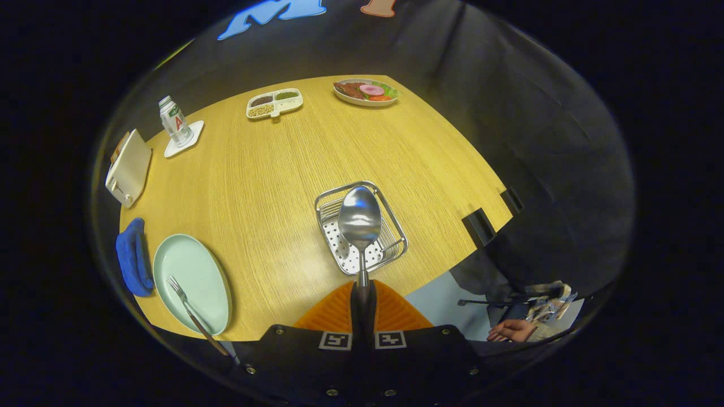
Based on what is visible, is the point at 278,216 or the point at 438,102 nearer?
the point at 278,216

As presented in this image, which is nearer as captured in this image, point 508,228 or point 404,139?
point 404,139

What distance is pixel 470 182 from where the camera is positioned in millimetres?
355

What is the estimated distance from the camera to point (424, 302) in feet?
2.860

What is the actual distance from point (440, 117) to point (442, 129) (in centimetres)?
8.0

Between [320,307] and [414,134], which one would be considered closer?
[320,307]

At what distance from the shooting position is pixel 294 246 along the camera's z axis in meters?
0.250

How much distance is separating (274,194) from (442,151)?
1.208ft

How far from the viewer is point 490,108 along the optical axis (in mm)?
436

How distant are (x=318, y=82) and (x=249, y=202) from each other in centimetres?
54.2

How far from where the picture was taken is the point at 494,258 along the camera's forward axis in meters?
0.782

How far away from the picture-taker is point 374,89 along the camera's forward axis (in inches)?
16.91

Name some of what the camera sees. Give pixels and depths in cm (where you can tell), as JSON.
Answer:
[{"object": "fork", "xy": [189, 308]}, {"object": "divided snack tray", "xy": [274, 103], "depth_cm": 37.7}, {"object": "steel spoon", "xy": [360, 221]}, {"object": "bottle", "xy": [175, 120]}, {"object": "toaster", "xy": [129, 168]}, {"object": "wire cutlery holder", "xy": [396, 223]}]

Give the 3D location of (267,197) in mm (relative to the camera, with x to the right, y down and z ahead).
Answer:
(-163, -26, 278)

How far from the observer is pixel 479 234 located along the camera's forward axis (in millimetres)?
284

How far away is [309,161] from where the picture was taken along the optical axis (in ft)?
1.055

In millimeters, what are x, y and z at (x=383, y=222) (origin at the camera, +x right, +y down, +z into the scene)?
(27, 20, 277)

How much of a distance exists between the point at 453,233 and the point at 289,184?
29.8 cm
